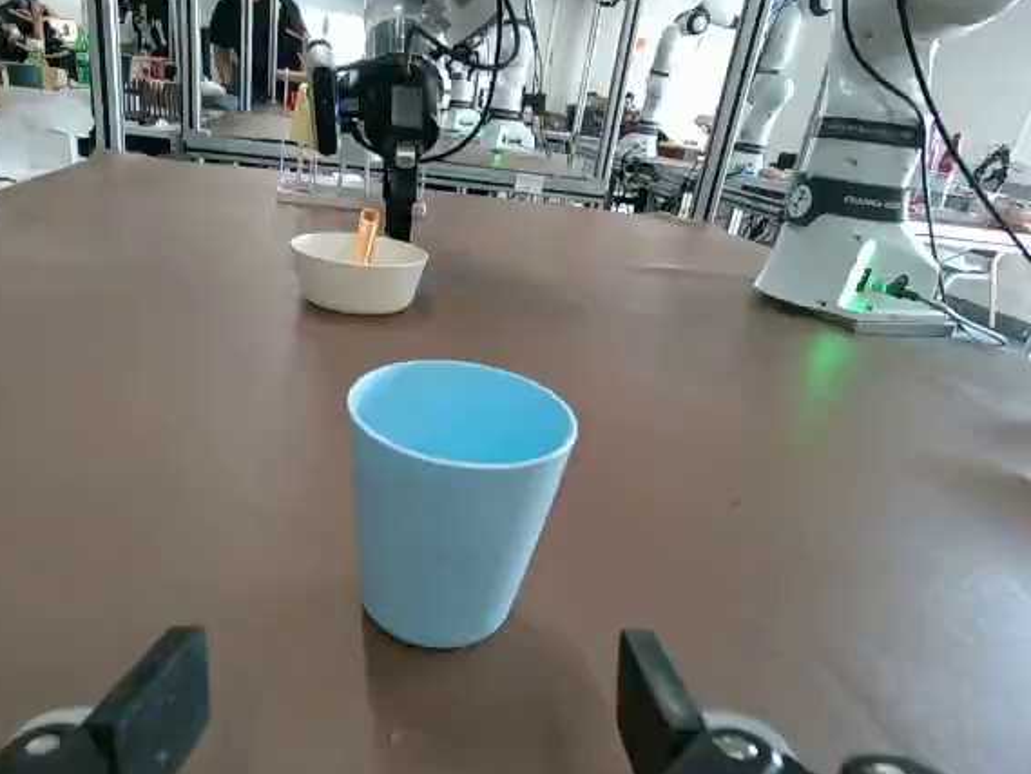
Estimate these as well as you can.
Operator: The cup length?
A. 4 inches
B. 2 inches
C. 7 inches
D. 1 inch
Robot: A.
Operator: Please check if the cup's width goes beyond 5 inches.
A. No
B. Yes
Robot: A.
Operator: Camera distance of the cup?
A. 15 inches
B. 28 inches
C. 4 inches
D. 8 inches
Robot: D.
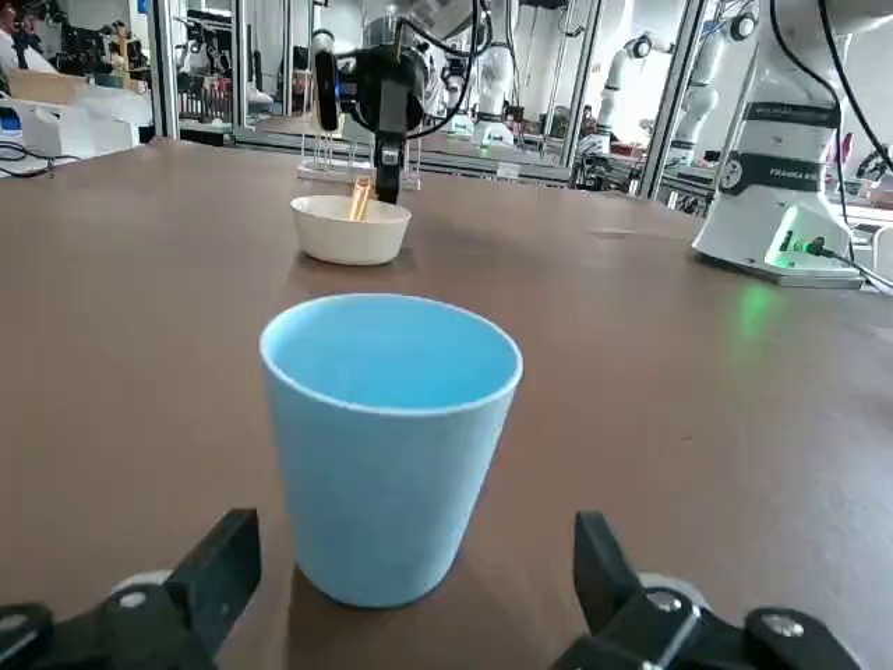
Operator: The upright blue cup length?
A. 4 inches
B. 2 inches
Robot: A.
Operator: Please check if the upright blue cup's width goes beyond 6 inches.
A. No
B. Yes
Robot: A.
Operator: Camera distance of the upright blue cup?
A. 5 inches
B. 3 inches
Robot: A.
